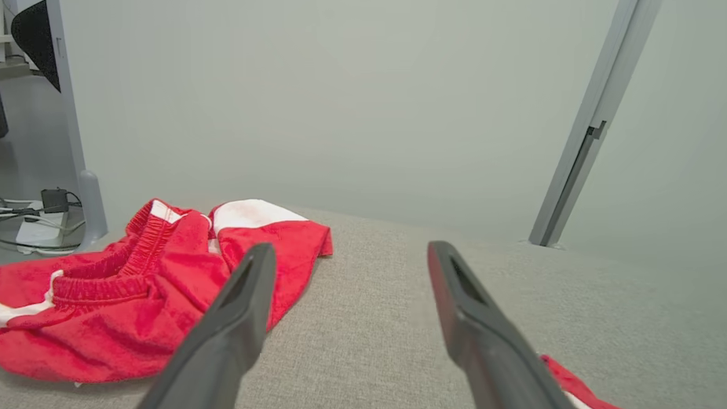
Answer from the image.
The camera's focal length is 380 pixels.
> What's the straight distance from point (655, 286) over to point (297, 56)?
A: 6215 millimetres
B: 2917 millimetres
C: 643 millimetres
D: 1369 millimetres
C
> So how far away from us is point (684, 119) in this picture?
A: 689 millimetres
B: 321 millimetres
A
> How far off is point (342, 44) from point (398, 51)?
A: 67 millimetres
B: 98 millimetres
B
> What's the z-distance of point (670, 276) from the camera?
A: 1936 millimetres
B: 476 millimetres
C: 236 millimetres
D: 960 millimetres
B
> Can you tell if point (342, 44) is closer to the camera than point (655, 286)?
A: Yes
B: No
B
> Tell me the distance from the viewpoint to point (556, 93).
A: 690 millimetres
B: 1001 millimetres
A
